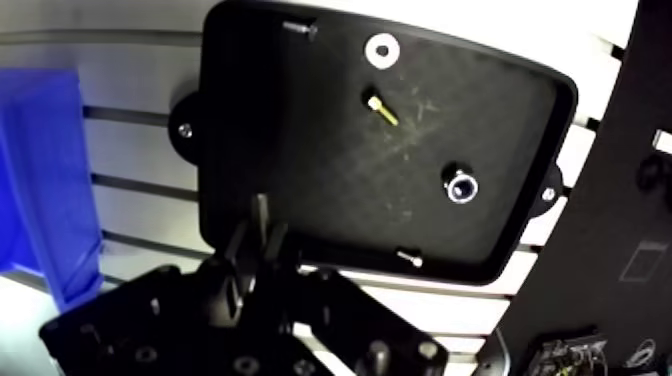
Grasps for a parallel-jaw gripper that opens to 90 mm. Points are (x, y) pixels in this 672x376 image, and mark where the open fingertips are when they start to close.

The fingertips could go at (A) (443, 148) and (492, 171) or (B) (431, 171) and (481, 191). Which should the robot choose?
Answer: B

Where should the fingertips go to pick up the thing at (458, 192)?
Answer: [[427, 195], [488, 165]]

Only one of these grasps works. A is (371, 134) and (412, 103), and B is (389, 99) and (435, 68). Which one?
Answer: A

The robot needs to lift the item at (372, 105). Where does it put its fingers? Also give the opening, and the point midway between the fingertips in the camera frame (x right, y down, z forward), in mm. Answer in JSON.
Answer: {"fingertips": [[358, 123], [402, 91]], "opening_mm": 29, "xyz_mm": [25, -48, 197]}

